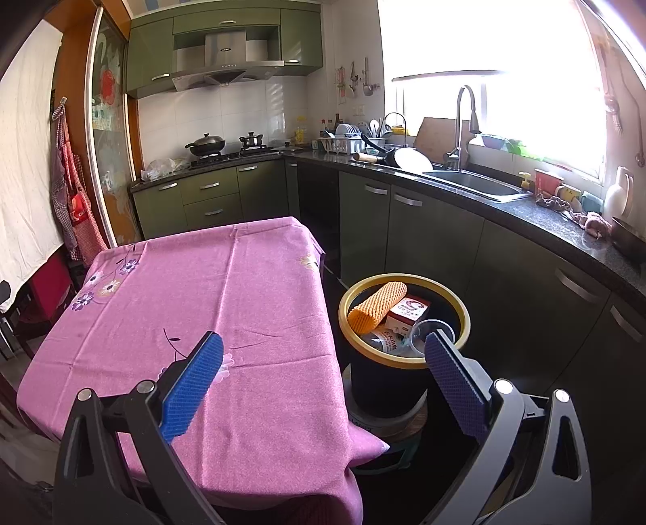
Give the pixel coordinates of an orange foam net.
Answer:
(378, 307)

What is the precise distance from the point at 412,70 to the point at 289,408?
5.963 ft

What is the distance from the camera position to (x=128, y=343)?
28.3 cm

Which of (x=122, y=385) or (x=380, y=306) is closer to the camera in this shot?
(x=122, y=385)

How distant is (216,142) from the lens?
69.29 inches

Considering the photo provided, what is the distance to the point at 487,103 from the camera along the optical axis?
85.9 centimetres

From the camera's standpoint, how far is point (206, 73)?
1.379 metres

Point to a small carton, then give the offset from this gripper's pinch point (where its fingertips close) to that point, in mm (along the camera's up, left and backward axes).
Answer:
[410,311], offset (-45, -160, -297)

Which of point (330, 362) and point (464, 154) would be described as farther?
point (464, 154)

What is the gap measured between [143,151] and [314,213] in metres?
1.780

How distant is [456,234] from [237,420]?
0.704 m

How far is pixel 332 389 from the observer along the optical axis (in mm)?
239

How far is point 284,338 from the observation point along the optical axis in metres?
0.306

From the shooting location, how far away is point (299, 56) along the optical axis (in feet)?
5.302

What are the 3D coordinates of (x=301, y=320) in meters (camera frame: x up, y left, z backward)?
(-0.073, 0.026, -0.334)

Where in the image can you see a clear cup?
(428, 329)

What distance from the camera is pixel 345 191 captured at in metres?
1.186

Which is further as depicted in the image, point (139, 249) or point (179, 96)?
point (179, 96)

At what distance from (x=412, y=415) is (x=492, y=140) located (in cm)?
118.6

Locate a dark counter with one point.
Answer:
(545, 226)

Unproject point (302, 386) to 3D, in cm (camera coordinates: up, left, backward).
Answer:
(-12.7, 1.9, -24.3)

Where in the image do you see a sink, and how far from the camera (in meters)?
(477, 183), 0.879 meters
